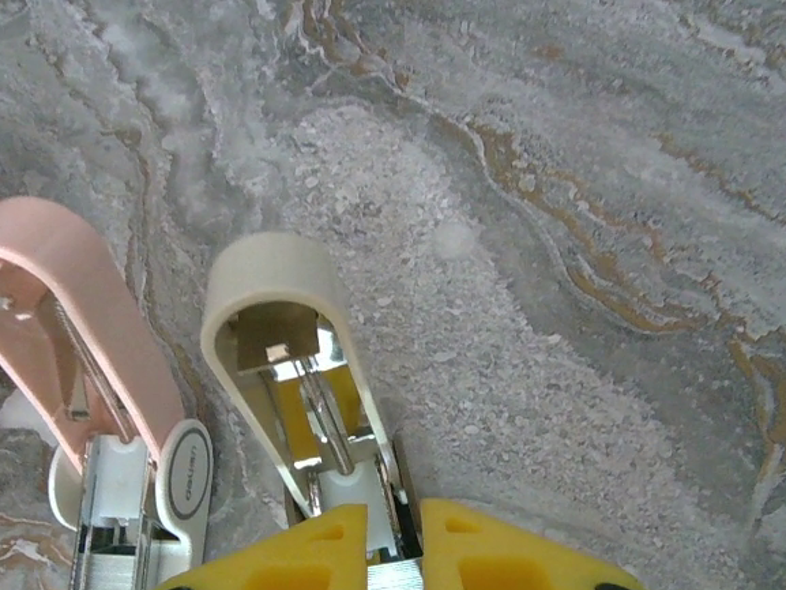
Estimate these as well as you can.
Prompt: What lateral correction lines the TCP up with the cream stapler at pixel [279, 280] (centimetres)?
Response: Left 1.6 centimetres.

Prompt: Can you tell how far the cream stapler at pixel [279, 280] is from the camera (centimetres)?
Response: About 7.6 centimetres.

